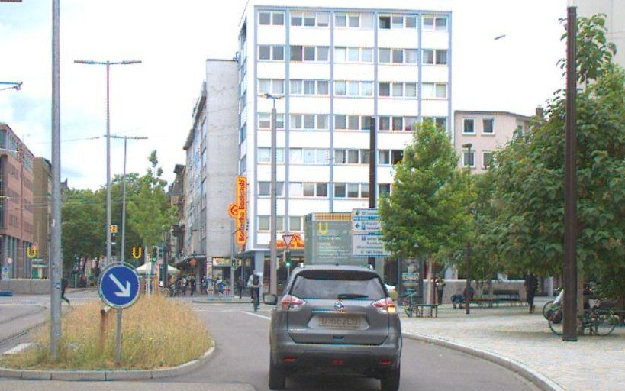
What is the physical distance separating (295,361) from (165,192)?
33.4m

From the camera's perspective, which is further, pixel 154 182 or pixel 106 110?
pixel 154 182

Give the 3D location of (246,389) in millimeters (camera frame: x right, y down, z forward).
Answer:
(-915, 2550, 16818)

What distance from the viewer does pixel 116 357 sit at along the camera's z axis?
751 inches

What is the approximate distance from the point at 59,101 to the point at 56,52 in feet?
2.51

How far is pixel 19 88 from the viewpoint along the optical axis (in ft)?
94.1

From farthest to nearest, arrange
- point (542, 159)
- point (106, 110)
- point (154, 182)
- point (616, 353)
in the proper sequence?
point (154, 182)
point (106, 110)
point (542, 159)
point (616, 353)

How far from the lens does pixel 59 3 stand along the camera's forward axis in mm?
19535

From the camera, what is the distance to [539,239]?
3184 cm

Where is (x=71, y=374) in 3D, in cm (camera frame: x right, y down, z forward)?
(-350, 247, 1771)

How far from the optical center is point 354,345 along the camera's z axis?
52.0 ft

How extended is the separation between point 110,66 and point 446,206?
14.9 meters

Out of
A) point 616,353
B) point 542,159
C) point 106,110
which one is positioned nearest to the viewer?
point 616,353

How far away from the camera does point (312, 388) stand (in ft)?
57.0

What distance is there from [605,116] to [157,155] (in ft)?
69.5

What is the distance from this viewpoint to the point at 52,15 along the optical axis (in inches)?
752

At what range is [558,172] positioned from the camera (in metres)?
32.3

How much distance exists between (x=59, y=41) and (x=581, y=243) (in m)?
16.6

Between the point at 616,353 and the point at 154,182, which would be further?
the point at 154,182

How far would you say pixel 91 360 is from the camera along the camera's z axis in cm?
1875

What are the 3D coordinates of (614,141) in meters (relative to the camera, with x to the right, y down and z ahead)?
(7.79, -1.30, 32.08)

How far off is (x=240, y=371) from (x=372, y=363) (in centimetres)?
492
